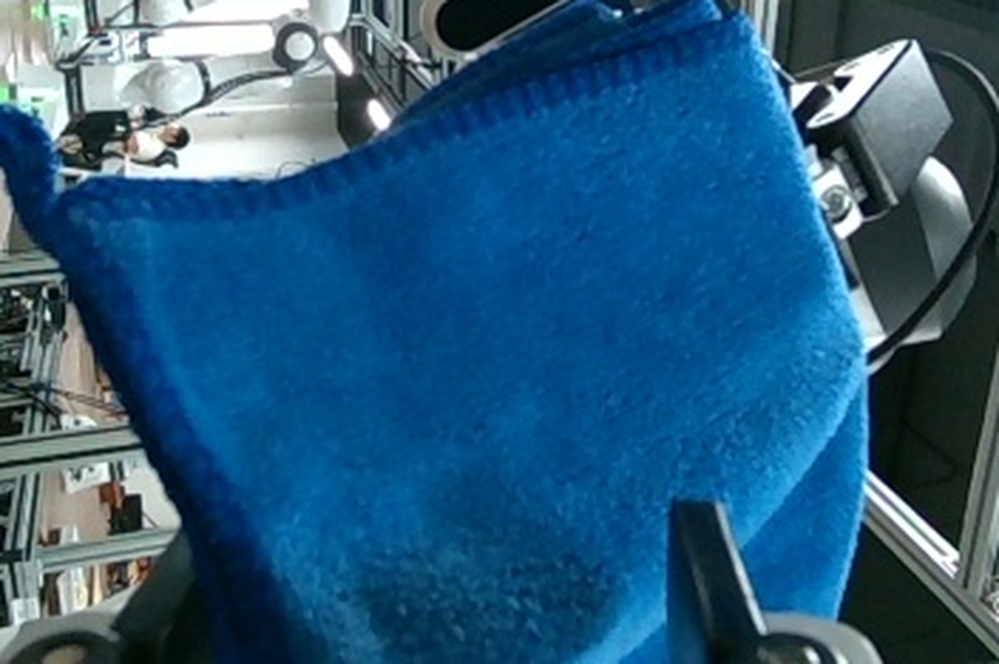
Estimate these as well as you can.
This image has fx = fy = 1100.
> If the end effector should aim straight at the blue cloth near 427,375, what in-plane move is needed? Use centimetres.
0.3 centimeters left and 3.6 centimeters up in the end effector's frame.
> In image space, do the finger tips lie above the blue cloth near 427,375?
No.
